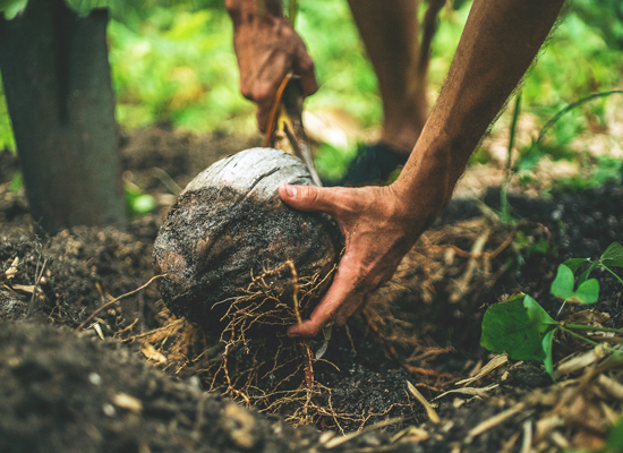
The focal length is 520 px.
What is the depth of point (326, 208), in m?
0.546
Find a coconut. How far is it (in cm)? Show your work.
Pixel: (245, 246)
Edge pixels: (193, 321), (304, 164)
Size in pixels = √((304 − 193)² + (321 − 164)²) = 192 px
Real size ≈ 19.7 cm
Distance = focal length × real size / size in pixels = 520 × 19.7 / 192 = 53.4 cm
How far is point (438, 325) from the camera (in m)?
0.696
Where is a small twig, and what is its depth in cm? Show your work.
Pixel: (116, 300)
Edge pixels: (76, 328), (165, 274)
Size in pixels = √((165 − 76)² + (328 − 274)²) = 104 px
Real size ≈ 10.7 cm
Distance = focal length × real size / size in pixels = 520 × 10.7 / 104 = 53.5 cm
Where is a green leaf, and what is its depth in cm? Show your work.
Pixel: (517, 328)
Edge pixels: (483, 330), (557, 324)
Size in pixels = √((557 − 483)² + (330 − 324)²) = 74 px
Real size ≈ 7.1 cm
Distance = focal length × real size / size in pixels = 520 × 7.1 / 74 = 49.9 cm
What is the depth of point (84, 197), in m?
0.773
